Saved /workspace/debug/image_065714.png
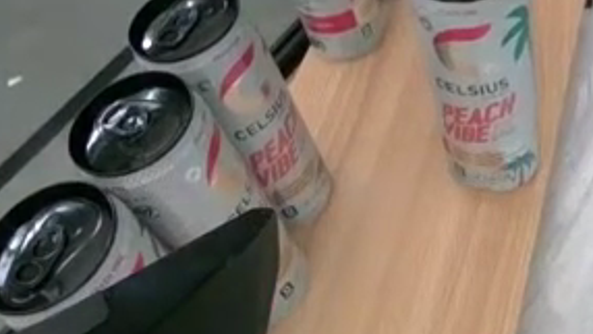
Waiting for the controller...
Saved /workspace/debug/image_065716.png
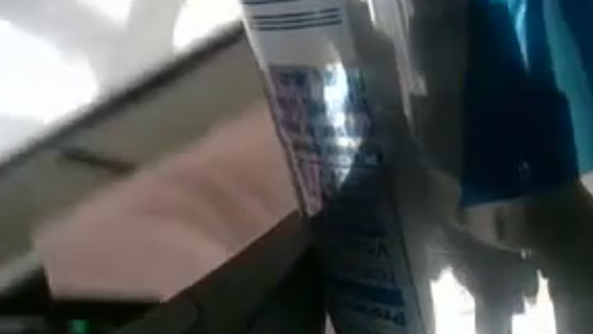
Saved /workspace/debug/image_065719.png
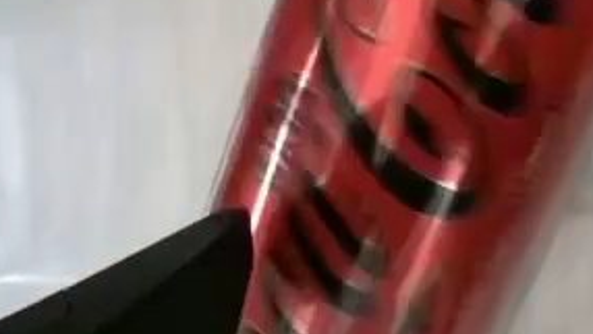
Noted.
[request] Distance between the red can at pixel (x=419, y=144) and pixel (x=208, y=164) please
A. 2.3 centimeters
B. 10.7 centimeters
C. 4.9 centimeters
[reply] B
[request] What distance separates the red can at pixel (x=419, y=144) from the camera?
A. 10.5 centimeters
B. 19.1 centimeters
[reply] A
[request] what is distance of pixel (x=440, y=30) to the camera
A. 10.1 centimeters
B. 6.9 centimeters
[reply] A
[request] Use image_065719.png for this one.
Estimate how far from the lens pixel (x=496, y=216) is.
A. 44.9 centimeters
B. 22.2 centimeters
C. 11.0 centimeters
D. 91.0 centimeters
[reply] C
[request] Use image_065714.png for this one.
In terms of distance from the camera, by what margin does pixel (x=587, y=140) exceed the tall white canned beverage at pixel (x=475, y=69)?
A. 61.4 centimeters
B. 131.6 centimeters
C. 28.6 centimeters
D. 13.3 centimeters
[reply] D
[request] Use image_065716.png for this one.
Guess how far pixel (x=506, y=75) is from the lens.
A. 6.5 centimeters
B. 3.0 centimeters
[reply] A
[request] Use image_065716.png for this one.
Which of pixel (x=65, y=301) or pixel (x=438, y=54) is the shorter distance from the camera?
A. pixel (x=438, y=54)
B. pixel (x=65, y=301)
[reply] A
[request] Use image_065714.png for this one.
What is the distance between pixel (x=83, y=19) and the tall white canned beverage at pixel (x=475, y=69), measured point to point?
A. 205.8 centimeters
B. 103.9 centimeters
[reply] A
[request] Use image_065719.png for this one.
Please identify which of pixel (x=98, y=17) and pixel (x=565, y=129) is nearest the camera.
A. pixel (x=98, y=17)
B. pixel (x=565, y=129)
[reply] B
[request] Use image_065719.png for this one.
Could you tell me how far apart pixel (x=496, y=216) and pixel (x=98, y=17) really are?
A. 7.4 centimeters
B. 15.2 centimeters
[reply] B
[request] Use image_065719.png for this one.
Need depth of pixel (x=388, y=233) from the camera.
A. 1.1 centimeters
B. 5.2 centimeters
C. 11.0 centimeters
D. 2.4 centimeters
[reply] C
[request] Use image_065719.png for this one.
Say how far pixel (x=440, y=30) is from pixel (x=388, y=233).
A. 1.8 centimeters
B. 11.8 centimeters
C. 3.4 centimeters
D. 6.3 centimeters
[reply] C
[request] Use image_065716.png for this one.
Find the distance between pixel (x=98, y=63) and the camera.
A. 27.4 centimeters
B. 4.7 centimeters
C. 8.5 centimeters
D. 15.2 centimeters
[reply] A
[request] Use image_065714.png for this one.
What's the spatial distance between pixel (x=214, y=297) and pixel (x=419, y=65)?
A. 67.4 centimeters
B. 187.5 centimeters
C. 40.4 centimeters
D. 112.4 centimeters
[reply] C
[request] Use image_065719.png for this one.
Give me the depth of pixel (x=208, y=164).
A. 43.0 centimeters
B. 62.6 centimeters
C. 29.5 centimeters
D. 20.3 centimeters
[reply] D
